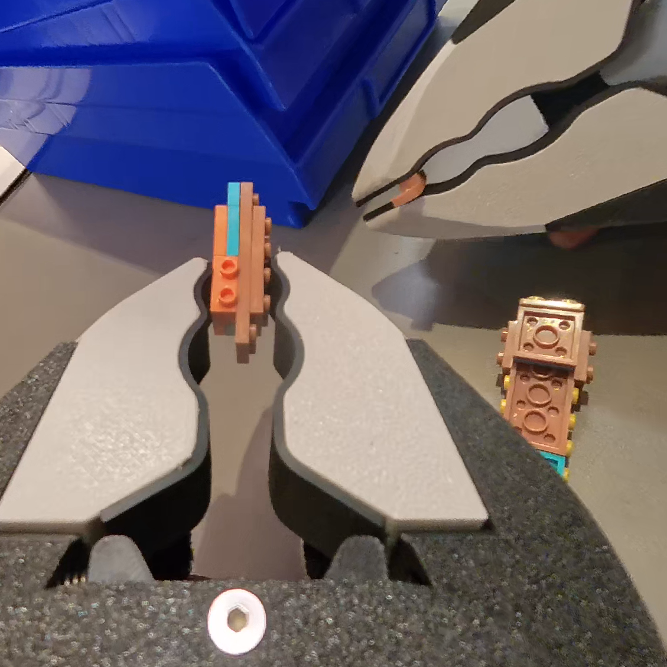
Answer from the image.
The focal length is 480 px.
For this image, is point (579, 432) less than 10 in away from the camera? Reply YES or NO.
YES
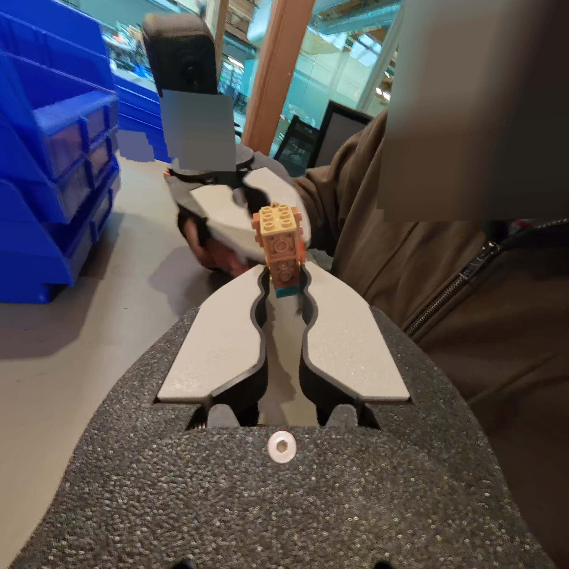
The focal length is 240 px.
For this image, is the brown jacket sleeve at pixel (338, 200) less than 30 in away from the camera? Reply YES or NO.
YES
